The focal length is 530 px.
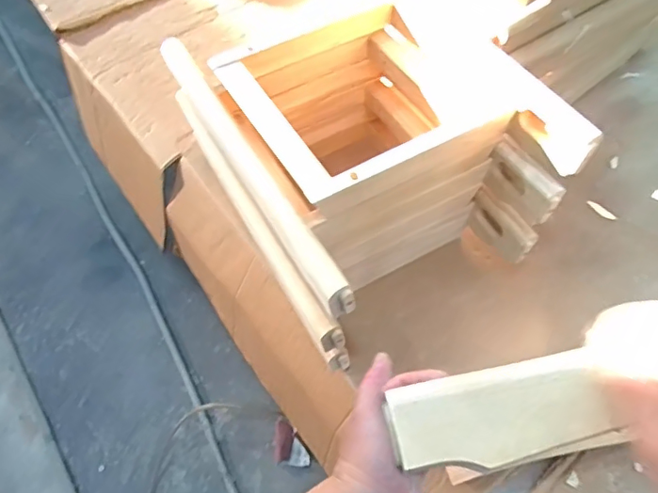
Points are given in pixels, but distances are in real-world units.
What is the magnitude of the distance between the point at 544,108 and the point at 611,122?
0.447m

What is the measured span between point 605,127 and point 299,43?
612 millimetres

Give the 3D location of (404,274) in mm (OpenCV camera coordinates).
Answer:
(116, 43, 818)

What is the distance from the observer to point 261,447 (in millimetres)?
1354

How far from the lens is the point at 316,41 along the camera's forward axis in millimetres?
759

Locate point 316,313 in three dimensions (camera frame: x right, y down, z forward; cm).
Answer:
(-1.5, 8.0, 62.9)

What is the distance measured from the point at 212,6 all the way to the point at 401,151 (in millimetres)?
813

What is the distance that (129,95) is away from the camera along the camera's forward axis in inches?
41.76

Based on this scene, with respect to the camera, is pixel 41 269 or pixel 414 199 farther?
pixel 41 269

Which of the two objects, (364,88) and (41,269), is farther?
(41,269)

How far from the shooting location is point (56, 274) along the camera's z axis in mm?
1642

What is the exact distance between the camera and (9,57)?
2.017 meters

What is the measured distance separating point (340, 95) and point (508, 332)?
45.5 cm

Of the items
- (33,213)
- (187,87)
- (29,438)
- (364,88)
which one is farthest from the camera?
(33,213)

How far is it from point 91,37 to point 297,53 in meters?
0.668

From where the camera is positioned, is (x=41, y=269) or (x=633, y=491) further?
(x=41, y=269)

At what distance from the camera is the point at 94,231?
67.20 inches

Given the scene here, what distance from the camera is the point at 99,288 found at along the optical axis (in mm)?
1610

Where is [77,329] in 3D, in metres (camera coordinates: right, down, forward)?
(-0.753, 0.250, 1.566)

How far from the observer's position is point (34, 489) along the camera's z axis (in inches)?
52.17

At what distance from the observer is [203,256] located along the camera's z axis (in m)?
0.987

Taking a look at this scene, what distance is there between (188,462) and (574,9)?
4.205 feet

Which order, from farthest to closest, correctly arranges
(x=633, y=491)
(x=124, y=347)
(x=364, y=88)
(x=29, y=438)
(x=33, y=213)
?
1. (x=33, y=213)
2. (x=124, y=347)
3. (x=29, y=438)
4. (x=364, y=88)
5. (x=633, y=491)
